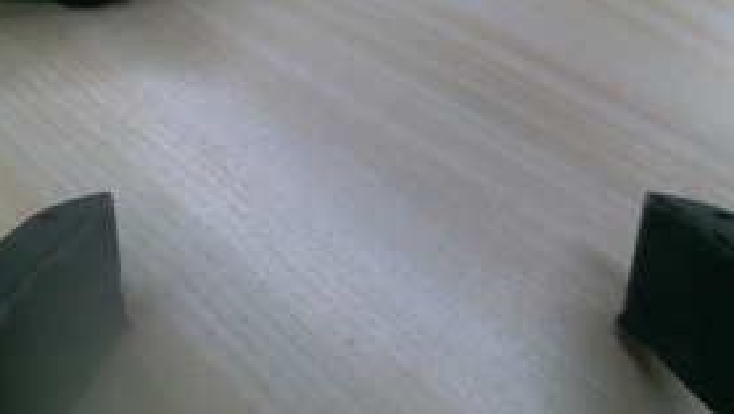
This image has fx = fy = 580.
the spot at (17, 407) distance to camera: 5.8 centimetres.
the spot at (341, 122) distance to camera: 11.7 centimetres.
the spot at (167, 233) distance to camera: 10.4 centimetres.
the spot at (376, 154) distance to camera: 11.4 centimetres.
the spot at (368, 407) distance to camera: 9.4 centimetres.
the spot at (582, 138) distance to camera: 11.9 centimetres.
